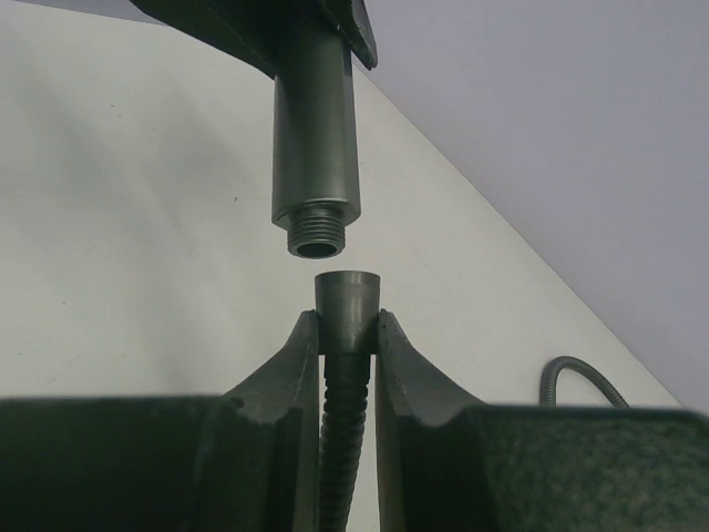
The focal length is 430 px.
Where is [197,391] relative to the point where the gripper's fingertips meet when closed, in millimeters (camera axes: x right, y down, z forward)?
(-98, 58, 122)

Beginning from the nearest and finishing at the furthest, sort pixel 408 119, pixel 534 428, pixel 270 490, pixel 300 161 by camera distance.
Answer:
pixel 534 428 < pixel 270 490 < pixel 300 161 < pixel 408 119

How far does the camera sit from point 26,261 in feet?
0.880

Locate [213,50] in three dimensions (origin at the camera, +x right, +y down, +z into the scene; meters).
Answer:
(-0.188, -0.292, 0.566)

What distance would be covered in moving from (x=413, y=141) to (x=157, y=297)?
531 millimetres

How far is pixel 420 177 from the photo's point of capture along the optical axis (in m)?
0.637

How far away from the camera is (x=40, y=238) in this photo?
0.282 m

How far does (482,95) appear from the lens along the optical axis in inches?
26.85

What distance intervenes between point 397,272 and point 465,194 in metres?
0.286

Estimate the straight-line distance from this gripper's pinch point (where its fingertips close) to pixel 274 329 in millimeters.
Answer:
193

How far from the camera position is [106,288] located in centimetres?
28.3

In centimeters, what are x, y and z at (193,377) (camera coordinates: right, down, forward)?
(-10.4, 6.8, 27.6)

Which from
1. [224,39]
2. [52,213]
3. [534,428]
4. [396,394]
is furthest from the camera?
[52,213]

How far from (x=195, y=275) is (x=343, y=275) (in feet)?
0.728

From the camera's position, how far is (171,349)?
0.280 metres

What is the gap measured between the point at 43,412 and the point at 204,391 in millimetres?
257

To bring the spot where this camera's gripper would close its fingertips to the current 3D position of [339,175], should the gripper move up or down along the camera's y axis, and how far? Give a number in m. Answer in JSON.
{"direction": "up", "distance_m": 0.050}

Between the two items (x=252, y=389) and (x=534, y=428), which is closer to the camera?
(x=534, y=428)

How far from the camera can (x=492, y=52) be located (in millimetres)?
655

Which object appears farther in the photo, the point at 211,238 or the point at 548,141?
the point at 548,141

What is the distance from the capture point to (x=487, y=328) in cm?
47.8

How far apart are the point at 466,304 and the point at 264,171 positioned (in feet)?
0.867

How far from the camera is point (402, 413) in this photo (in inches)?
2.65

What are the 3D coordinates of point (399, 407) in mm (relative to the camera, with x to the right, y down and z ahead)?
(7, 23, 73)

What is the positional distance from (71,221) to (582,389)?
1.762ft

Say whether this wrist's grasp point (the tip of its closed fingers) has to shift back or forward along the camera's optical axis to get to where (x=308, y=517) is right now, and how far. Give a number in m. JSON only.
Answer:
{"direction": "back", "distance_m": 0.073}

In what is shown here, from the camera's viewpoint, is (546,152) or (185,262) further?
(546,152)
